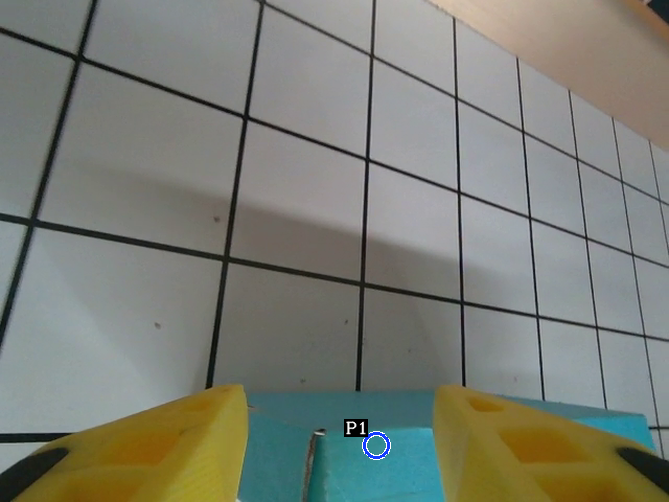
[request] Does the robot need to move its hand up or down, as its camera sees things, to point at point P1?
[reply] down
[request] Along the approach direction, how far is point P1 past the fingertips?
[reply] about 23 millimetres
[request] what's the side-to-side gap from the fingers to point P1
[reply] right by 13 millimetres
